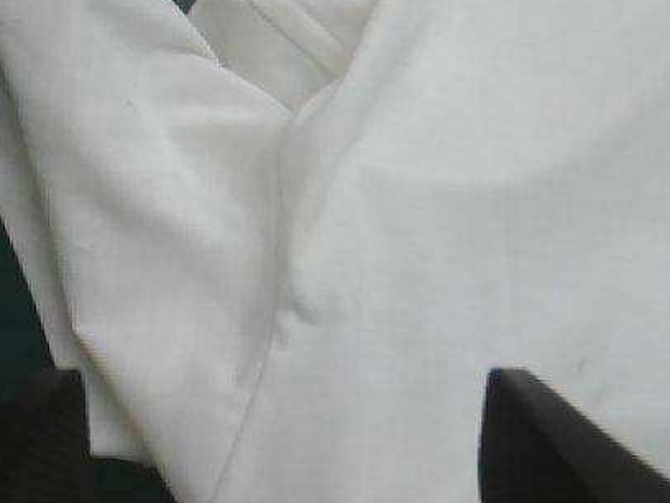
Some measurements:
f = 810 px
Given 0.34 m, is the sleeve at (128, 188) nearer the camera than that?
Yep.
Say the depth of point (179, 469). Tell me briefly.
0.212 m or so.
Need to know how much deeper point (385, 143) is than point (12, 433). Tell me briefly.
My estimate is 0.186 m.
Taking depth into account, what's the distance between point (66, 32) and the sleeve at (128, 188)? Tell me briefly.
0.047 m or so.
